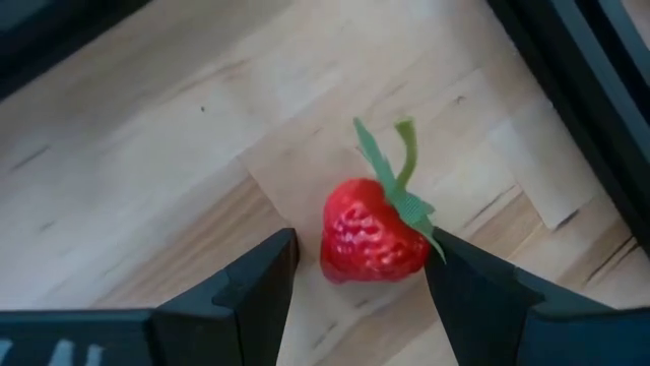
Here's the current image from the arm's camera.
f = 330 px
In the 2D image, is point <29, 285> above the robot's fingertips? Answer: no
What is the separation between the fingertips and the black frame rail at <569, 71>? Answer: about 8.8 centimeters
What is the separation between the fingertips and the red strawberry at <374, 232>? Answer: about 1.8 centimeters
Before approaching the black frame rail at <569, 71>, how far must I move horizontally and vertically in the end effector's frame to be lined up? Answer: 6.8 centimeters right, 5.3 centimeters up
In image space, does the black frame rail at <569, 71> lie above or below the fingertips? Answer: above
